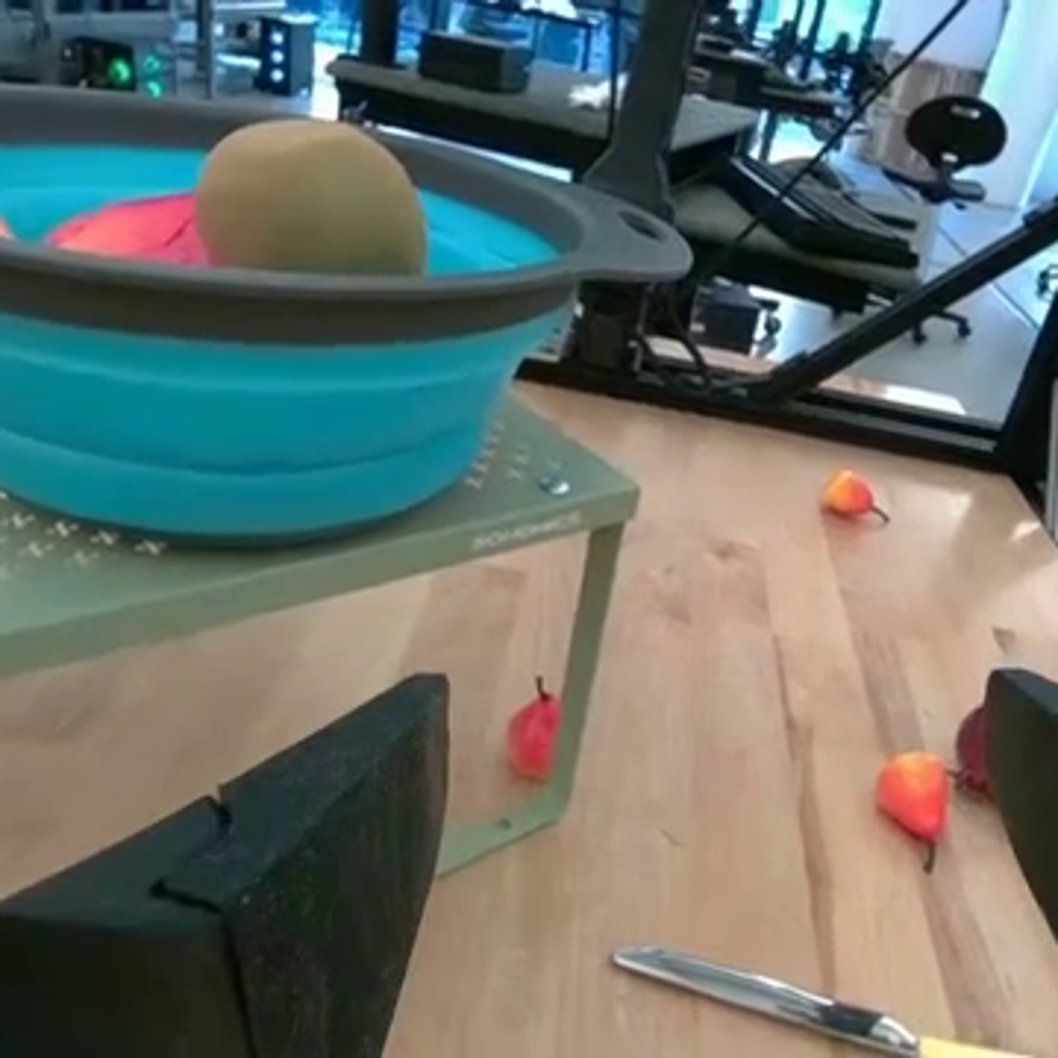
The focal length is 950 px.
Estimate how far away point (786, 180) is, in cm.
129.1
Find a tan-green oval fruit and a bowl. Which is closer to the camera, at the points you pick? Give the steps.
Tan-green oval fruit: pixel (307, 204), depth ≈ 21.6 cm
Bowl: pixel (242, 407), depth ≈ 19.5 cm
Comparison: 19.5 < 21.6
Closer: bowl
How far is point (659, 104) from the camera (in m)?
0.713
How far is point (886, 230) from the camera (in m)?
1.138
